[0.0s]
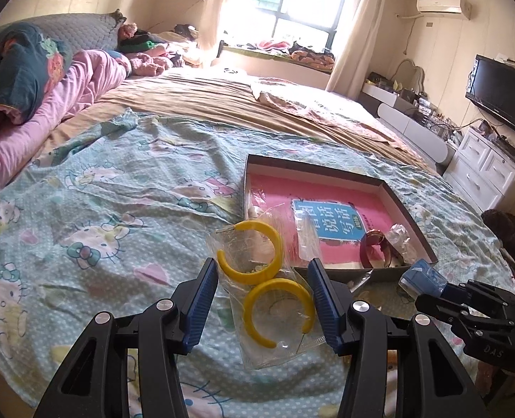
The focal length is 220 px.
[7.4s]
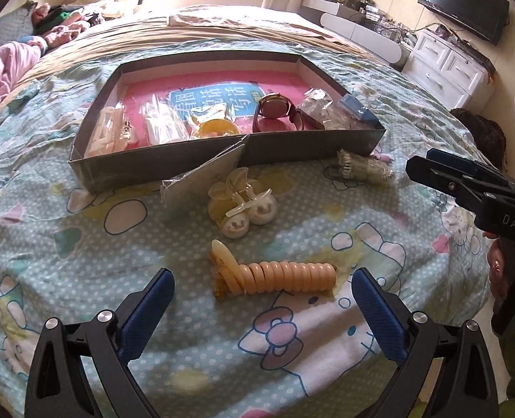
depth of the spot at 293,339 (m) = 0.103
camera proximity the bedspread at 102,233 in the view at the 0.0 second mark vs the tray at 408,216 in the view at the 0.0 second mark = bedspread
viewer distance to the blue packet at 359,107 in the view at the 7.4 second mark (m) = 0.198
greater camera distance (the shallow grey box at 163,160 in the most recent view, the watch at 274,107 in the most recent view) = watch
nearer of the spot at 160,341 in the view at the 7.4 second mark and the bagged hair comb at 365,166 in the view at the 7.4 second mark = spot at 160,341 in the view at the 7.4 second mark
